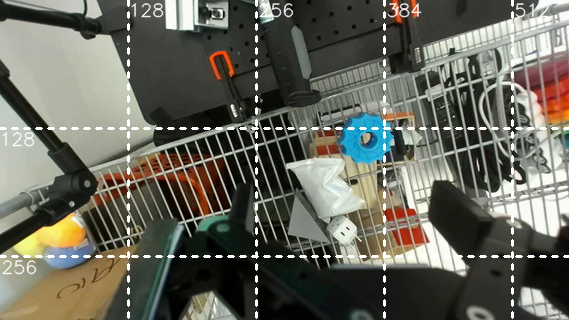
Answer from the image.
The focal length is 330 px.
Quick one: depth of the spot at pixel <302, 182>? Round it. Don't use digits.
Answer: Fifty-eight centimetres
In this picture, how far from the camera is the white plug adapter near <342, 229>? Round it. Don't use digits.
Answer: Fifty-nine centimetres
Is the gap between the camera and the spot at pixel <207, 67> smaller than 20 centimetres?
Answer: No
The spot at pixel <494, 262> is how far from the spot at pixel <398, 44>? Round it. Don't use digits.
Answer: Forty-five centimetres
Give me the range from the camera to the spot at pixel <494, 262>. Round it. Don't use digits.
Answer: Nine centimetres
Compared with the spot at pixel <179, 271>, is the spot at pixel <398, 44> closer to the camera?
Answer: No
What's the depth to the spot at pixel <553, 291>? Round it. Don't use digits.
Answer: Eleven centimetres
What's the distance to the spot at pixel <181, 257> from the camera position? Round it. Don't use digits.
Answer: Ten centimetres
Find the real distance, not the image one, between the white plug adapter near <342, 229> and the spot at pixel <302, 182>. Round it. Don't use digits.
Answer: Eleven centimetres
